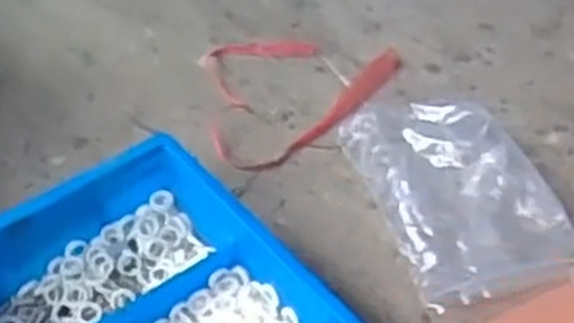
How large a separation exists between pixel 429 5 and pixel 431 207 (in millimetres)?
308

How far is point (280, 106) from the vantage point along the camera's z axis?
77.8 centimetres

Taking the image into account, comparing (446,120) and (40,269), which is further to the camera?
(446,120)

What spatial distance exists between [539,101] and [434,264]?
239mm

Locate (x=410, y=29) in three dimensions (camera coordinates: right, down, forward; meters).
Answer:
(0.114, -0.122, 0.861)

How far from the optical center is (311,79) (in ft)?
2.66

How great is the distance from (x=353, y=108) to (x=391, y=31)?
0.12 m

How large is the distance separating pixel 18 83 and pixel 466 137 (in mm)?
375

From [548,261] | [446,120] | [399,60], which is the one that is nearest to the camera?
[548,261]

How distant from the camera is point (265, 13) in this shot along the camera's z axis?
2.881ft

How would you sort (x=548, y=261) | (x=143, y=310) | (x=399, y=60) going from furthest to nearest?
(x=399, y=60)
(x=548, y=261)
(x=143, y=310)

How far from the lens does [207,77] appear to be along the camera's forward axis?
0.81 meters

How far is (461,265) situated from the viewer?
0.62 meters

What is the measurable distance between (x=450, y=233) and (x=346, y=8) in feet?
1.06

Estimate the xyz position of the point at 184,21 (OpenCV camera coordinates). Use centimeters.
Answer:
(-9.5, -13.0, 85.9)

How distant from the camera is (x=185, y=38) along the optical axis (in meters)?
0.84

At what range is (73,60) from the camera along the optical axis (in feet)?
2.68

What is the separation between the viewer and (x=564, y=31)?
34.33 inches

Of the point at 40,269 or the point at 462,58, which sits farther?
the point at 462,58

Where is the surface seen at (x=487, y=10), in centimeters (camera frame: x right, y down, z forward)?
(19.2, -14.5, 89.3)

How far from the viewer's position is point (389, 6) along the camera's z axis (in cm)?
89.1

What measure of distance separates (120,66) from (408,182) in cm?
28.9

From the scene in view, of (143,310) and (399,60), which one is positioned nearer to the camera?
(143,310)
